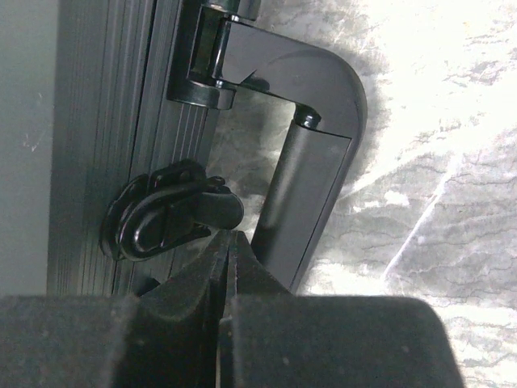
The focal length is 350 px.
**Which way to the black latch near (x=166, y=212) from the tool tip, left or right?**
Left!

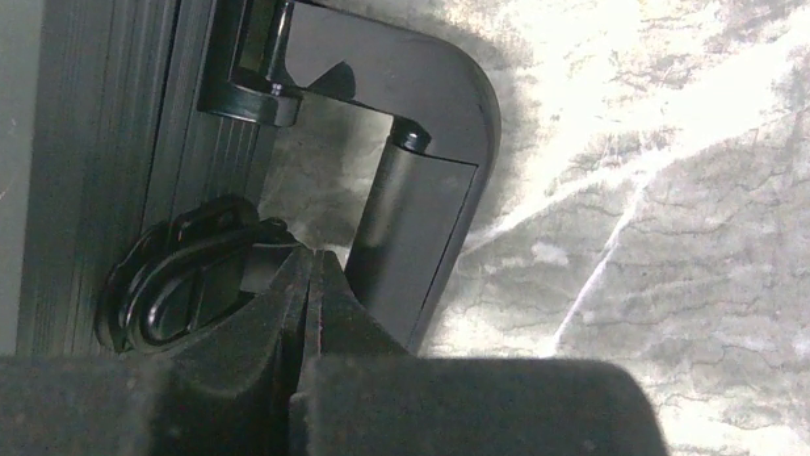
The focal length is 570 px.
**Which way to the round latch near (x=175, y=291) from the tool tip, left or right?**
Left!

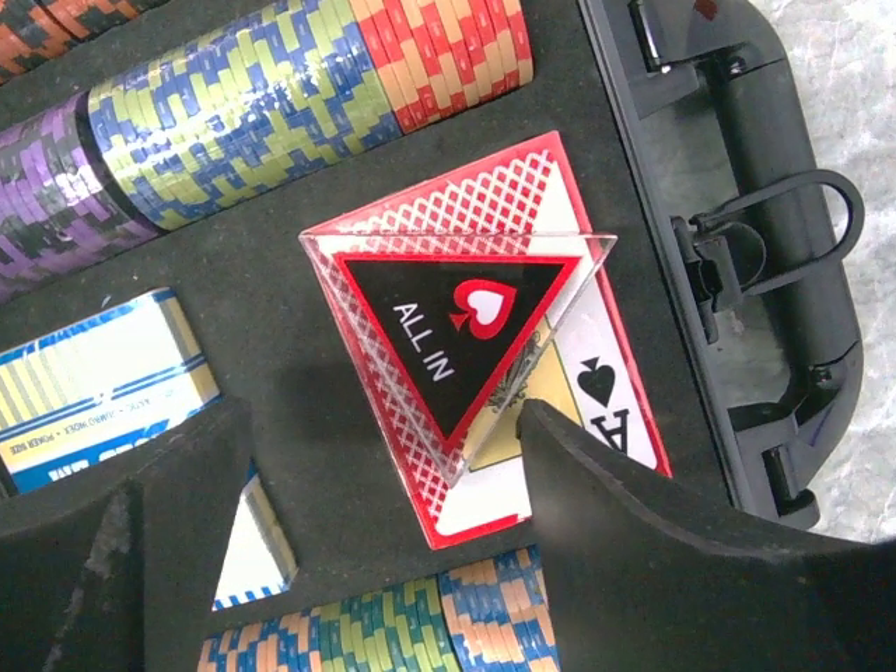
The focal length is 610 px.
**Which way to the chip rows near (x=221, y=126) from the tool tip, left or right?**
Left!

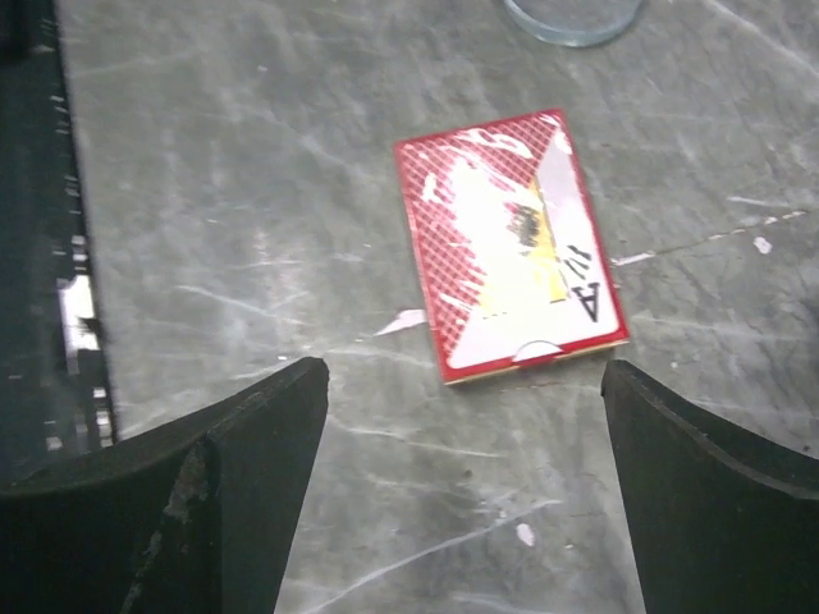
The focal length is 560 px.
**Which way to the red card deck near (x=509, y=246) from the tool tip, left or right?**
Right!

